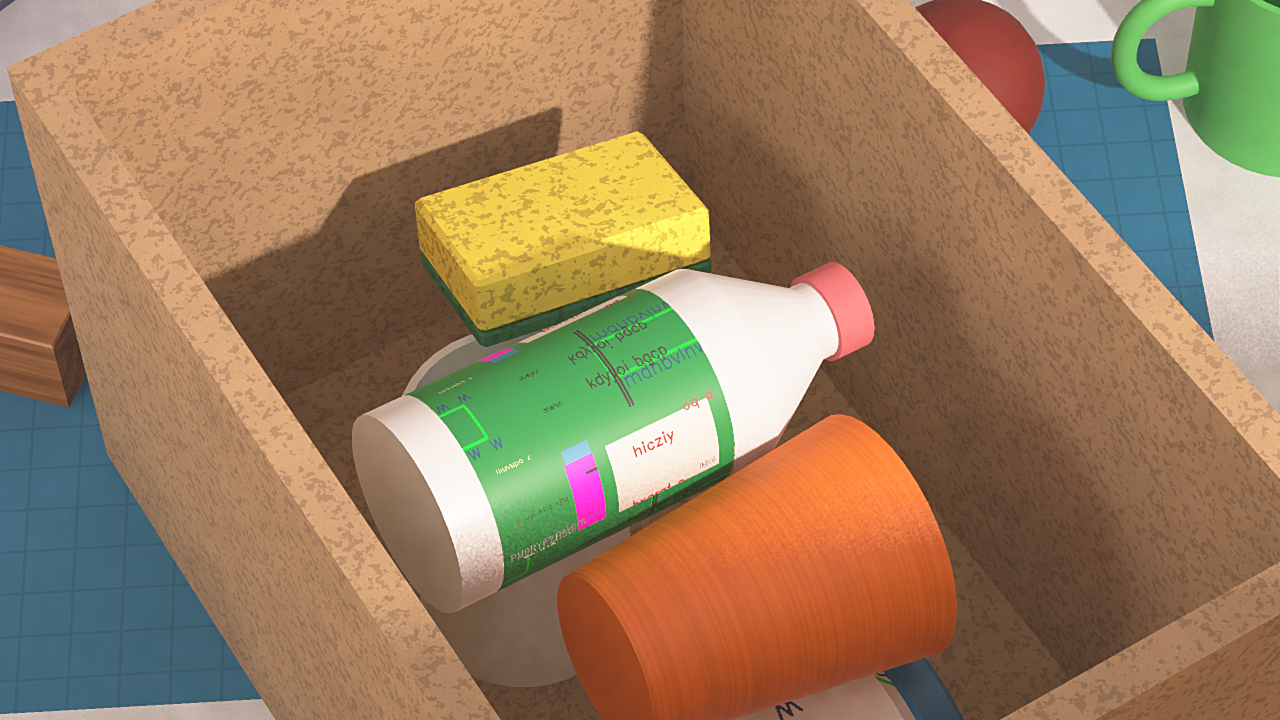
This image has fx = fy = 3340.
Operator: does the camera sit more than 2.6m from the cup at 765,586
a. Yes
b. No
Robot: b
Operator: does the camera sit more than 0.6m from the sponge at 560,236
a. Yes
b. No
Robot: a
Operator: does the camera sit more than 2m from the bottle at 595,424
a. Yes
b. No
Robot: b
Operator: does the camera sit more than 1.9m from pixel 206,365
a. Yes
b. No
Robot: b
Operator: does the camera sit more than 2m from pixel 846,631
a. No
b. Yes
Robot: a
